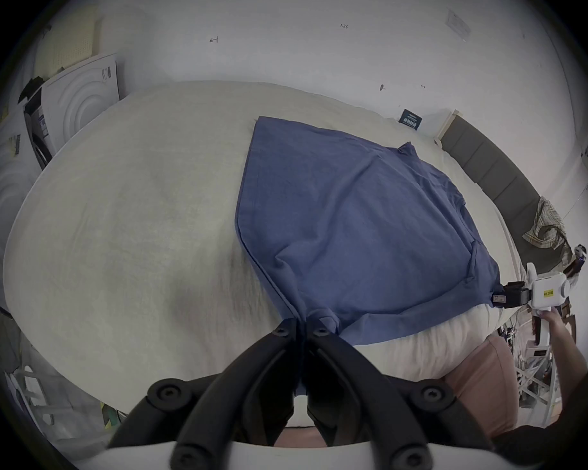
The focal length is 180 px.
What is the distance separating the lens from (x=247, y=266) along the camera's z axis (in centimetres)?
18.9

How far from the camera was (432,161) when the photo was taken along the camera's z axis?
0.572 m

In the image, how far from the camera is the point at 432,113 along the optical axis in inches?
33.48

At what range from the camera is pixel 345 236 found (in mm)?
235

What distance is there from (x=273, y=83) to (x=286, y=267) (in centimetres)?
103.7

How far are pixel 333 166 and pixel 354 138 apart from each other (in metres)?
0.182

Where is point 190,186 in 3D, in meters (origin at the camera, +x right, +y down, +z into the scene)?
(-0.150, -0.071, 0.231)

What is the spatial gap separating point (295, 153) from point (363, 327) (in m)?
0.299

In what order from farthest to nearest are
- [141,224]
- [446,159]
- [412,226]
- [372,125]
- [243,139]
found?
[446,159] → [372,125] → [243,139] → [412,226] → [141,224]

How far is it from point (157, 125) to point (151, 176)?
0.736ft

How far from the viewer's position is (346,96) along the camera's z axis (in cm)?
85.4

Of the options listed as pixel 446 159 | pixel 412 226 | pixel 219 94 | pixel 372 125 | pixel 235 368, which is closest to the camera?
pixel 235 368

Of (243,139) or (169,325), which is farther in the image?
(243,139)

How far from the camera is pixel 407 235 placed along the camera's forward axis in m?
0.269

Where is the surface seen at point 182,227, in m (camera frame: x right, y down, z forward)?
(-0.136, -0.010, 0.196)

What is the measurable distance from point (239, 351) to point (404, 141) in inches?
33.97

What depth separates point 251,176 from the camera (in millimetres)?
263

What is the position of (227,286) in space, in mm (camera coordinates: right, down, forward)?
(-68, 52, 173)

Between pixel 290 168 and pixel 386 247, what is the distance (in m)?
0.197

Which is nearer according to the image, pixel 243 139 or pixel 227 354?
pixel 227 354

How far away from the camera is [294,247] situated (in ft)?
0.666

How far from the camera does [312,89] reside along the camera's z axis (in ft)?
2.705

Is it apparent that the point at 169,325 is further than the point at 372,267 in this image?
No
